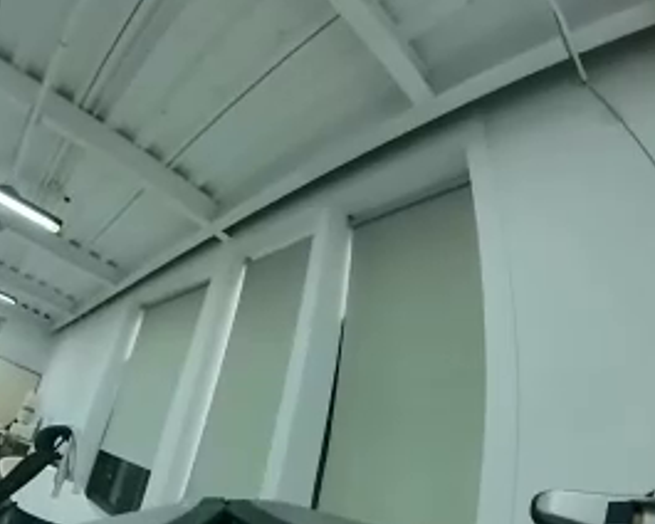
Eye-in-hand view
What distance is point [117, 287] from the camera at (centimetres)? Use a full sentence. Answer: Point [117, 287] appears at a camera distance of 356.0 centimetres.
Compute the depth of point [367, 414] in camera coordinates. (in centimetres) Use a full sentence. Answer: Measured from the camera, point [367, 414] is 153.3 centimetres away.
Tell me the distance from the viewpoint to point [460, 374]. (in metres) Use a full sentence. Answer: Relative to the camera, point [460, 374] sits at a depth of 1.401 metres.
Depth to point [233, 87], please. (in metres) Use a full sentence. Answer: The depth of point [233, 87] is 1.909 metres.
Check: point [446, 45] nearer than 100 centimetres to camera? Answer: no
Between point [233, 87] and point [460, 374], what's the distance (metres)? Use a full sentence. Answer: A string stretched from point [233, 87] to point [460, 374] would measure 1.743 metres.
